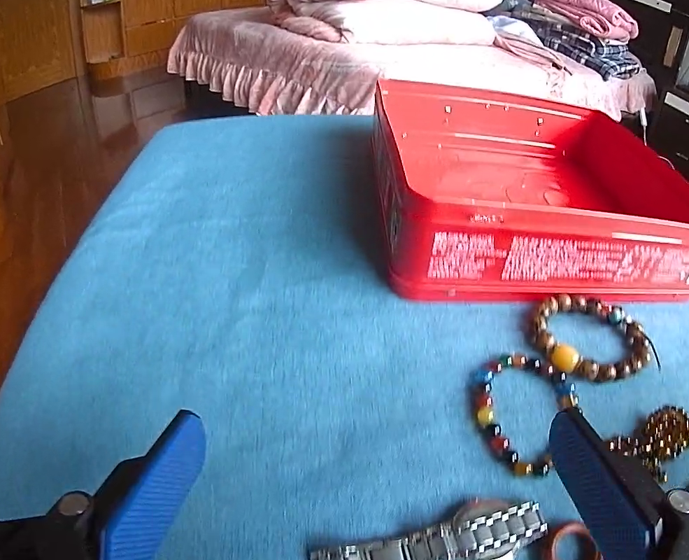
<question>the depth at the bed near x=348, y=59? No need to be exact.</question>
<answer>970 mm</answer>
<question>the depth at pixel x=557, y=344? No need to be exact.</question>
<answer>211 mm</answer>
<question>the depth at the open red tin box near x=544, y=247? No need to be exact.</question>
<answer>219 mm</answer>
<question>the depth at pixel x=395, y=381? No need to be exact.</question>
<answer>205 mm</answer>
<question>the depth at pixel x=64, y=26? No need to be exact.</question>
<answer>2493 mm</answer>
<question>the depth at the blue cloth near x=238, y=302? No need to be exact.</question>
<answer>242 mm</answer>
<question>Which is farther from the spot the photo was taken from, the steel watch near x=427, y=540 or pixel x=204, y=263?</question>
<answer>Pixel x=204, y=263</answer>
